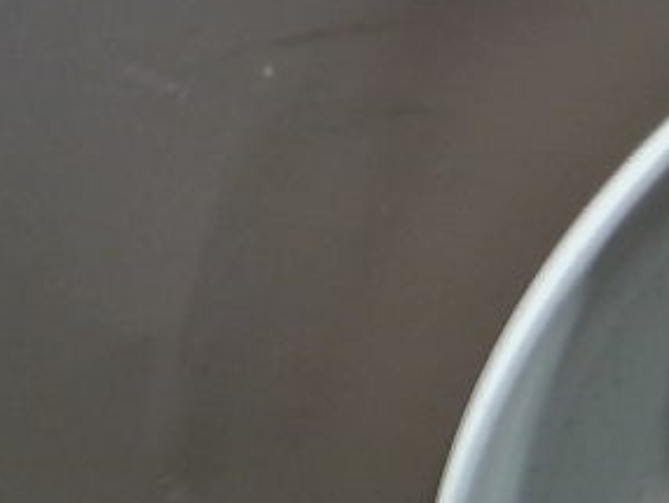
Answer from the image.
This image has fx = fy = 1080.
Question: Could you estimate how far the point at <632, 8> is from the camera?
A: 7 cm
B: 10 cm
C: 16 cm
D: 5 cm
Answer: C

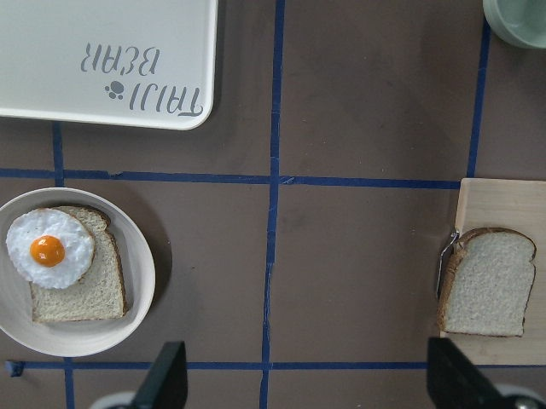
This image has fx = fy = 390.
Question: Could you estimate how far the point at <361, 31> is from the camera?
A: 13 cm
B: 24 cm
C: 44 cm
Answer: C

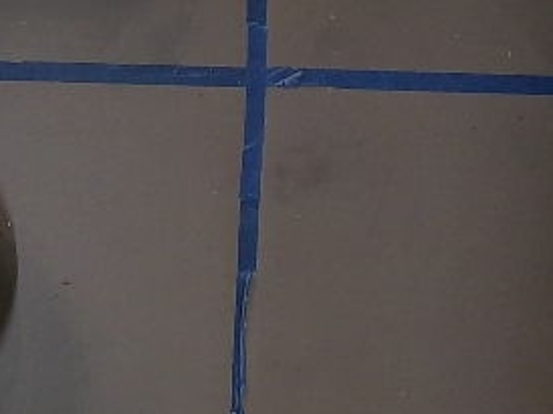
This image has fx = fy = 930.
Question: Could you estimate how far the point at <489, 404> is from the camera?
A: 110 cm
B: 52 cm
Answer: B

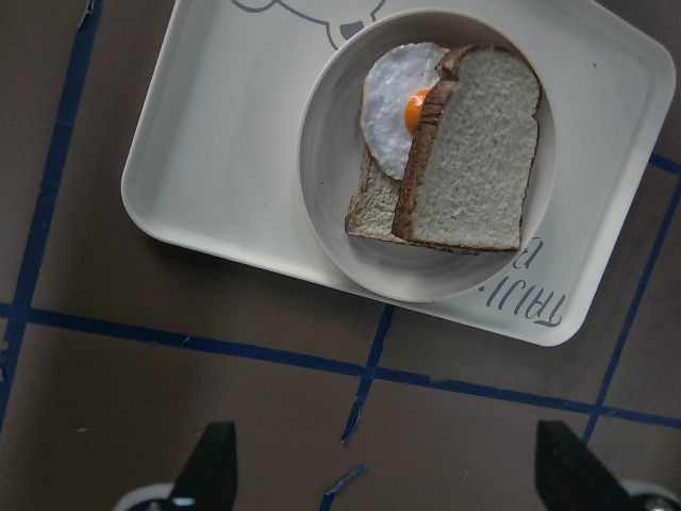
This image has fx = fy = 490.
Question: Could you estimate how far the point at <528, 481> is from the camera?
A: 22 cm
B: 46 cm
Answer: B

